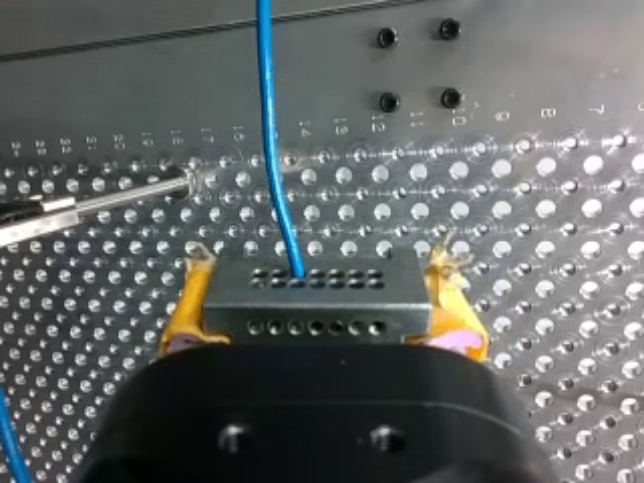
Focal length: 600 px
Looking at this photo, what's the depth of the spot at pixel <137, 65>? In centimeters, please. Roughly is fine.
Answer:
35 centimeters
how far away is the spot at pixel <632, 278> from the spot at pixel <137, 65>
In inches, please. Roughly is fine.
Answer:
11 inches
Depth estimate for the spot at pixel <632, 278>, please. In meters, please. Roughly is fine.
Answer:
0.29 meters
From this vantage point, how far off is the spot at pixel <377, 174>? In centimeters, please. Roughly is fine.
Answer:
32 centimeters
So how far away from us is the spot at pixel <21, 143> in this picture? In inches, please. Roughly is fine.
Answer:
15 inches
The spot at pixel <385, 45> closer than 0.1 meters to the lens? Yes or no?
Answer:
no
